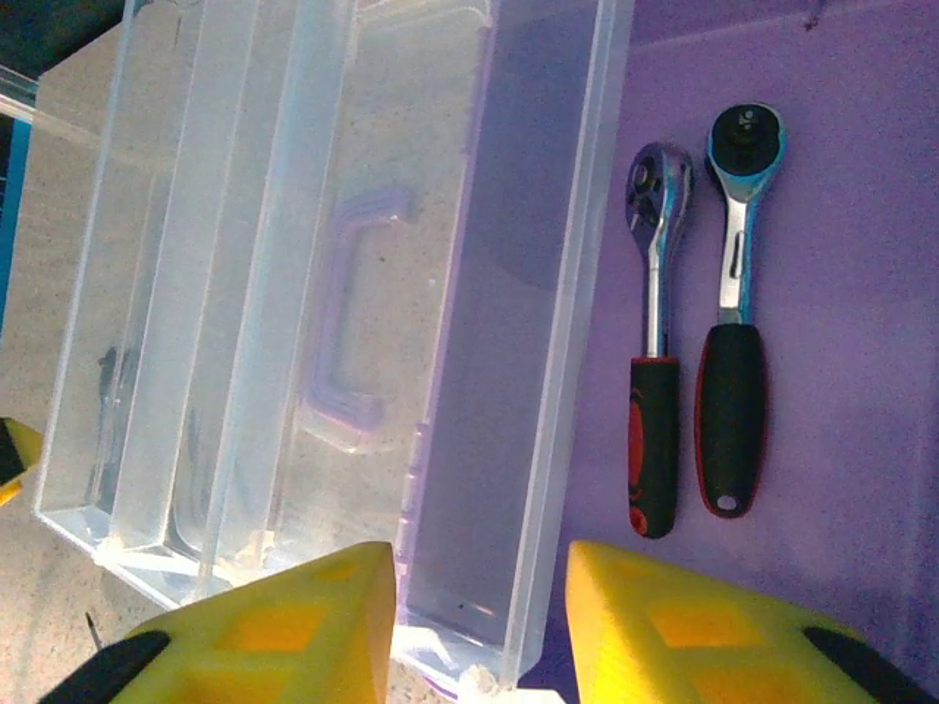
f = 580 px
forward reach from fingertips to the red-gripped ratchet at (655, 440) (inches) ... 4.2
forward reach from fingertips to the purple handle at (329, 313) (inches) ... 9.5
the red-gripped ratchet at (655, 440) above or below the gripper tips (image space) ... above
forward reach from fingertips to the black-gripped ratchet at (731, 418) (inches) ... 3.9
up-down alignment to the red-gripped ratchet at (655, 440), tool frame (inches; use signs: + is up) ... -1.9
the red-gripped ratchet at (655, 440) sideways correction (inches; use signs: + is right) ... +2.6
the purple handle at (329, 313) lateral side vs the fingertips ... left
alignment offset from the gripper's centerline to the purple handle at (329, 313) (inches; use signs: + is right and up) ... [-3.4, -2.1]
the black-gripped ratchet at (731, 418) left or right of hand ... right
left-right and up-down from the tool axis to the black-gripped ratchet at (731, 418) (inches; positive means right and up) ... [+3.4, -1.3]
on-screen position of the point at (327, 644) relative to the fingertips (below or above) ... below
